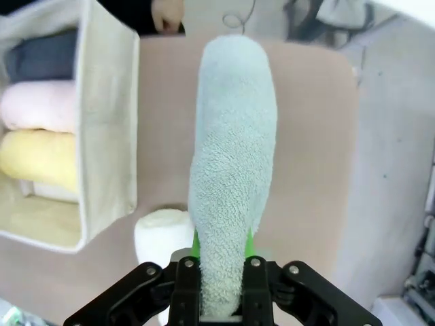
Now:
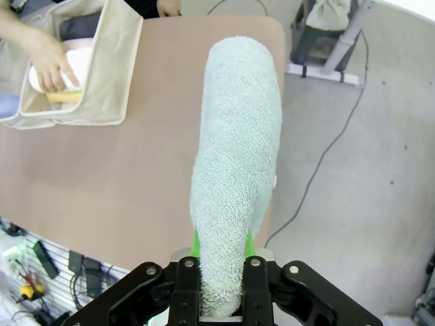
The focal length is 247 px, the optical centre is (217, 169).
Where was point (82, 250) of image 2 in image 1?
out of view
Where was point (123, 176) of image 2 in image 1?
hidden
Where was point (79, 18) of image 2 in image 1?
[34, 42]
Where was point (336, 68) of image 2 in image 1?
hidden
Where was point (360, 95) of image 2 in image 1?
[357, 87]
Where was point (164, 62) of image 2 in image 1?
[186, 116]
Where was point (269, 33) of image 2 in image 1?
[336, 77]
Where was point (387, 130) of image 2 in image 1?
[382, 123]
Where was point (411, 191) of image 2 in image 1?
[403, 183]
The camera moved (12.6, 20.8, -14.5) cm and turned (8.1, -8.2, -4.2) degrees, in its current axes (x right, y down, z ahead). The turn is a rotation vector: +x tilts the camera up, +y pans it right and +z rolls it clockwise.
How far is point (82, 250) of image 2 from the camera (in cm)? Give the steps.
Match in image 1: out of view, so can't triangulate
Depth ~ 54.0 cm
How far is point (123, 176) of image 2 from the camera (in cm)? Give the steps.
Match in image 1: hidden, so can't triangulate
Depth ~ 51.4 cm
